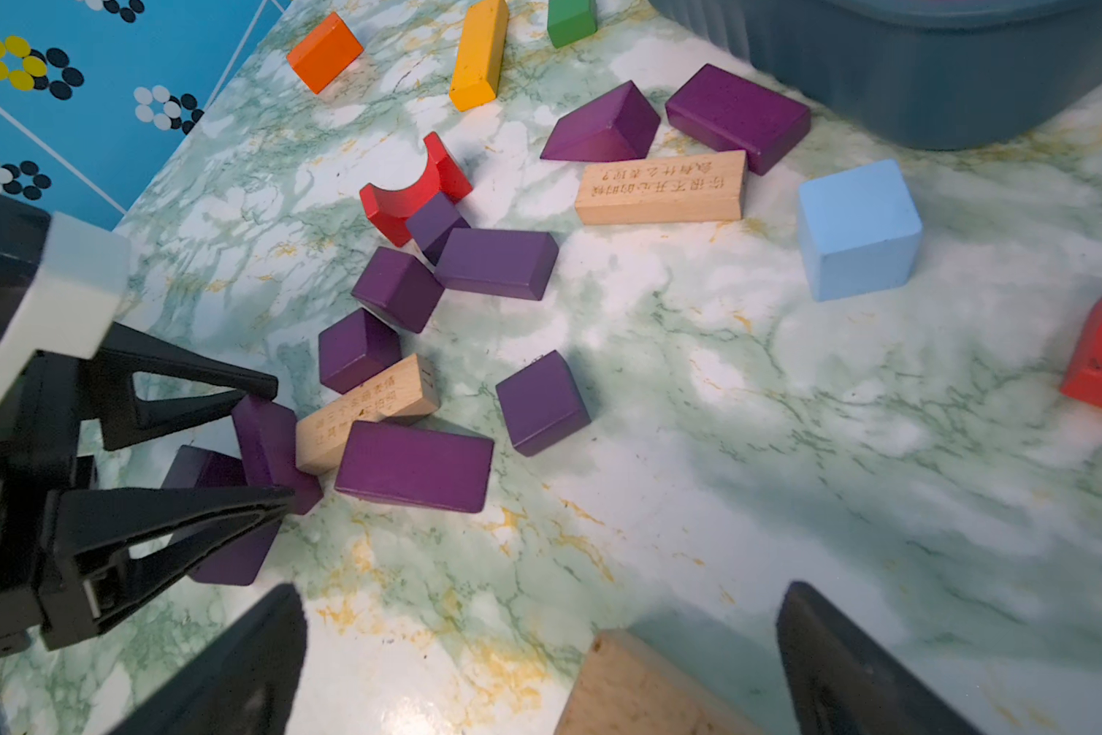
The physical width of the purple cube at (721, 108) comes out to 0.033m.
